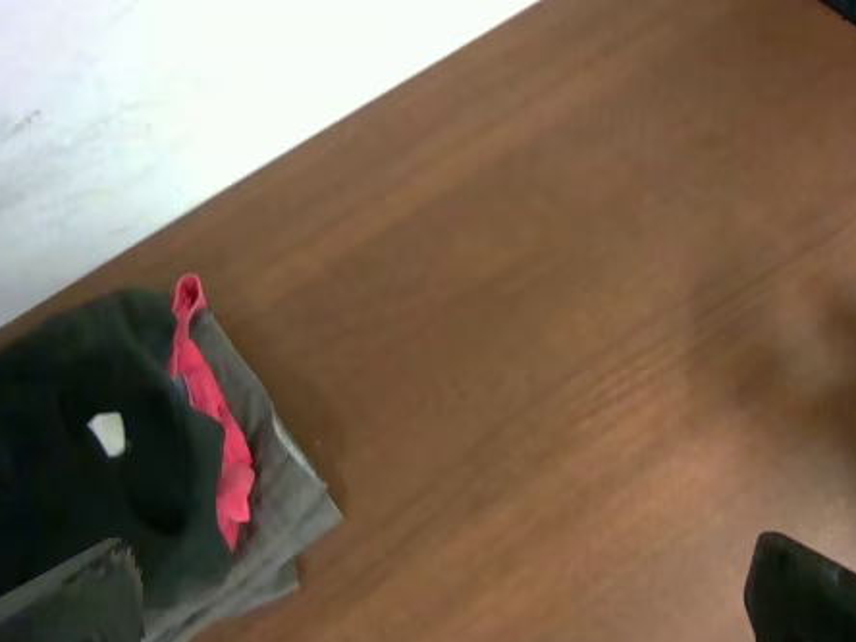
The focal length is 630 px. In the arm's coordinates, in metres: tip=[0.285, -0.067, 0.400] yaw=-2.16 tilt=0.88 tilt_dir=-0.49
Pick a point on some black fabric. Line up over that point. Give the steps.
Black fabric: at (4, 492)
Spot straight below the gripper: (515, 614)
Error right in the image ≈ -0.332 m
Error up in the image ≈ 0.070 m
Image right, in the arm's axes = (cos(yaw), sin(yaw)) = (cos(-2.16), sin(-2.16)) = (-0.556, -0.831)
Image up, in the arm's axes = (-sin(yaw), cos(yaw)) = (0.831, -0.556)
Move = error right × image right + error up × image up = -0.332 × (-0.556, -0.831) + 0.070 × (0.831, -0.556) = (0.243, 0.237) m
Goal = tip + move = (0.285, -0.067) + (0.243, 0.237) = (0.528, 0.170) m
Distance to move = √(0.243² + 0.237²) = 0.339 m
Lined up before the move (within 0.02 m)? 0.339 ≥ 0.02, so no
